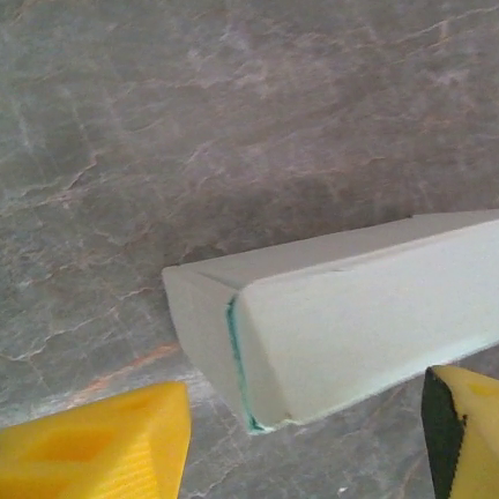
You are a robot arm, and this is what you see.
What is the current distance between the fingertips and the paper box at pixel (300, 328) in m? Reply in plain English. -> That's about 0.030 meters.
